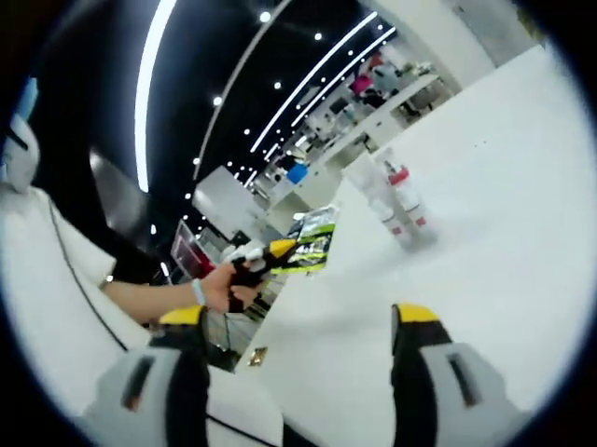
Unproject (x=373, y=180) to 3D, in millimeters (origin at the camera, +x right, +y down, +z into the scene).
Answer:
(119, -68, 296)

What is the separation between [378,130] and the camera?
1943 mm

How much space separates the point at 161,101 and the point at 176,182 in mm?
2292

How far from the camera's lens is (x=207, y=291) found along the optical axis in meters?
0.327

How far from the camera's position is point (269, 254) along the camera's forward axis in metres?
0.342

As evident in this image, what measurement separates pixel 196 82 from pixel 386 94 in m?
3.411

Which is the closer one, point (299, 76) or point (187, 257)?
point (187, 257)

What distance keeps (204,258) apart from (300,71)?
4793 mm

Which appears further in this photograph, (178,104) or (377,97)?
(377,97)

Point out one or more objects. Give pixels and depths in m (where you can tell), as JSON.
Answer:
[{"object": "thin green-printed packet", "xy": [313, 244], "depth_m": 0.323}, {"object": "clear bottles", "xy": [409, 201]}]

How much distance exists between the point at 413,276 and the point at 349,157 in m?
3.111

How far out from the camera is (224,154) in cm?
458.8

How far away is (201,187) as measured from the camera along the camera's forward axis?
429.8 cm

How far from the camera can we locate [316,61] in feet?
11.789

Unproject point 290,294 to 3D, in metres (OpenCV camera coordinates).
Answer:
(-0.028, 0.220, 0.560)

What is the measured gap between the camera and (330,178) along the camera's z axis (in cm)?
272.9

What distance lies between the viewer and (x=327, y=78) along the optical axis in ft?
15.541

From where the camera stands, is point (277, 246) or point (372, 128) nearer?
point (277, 246)
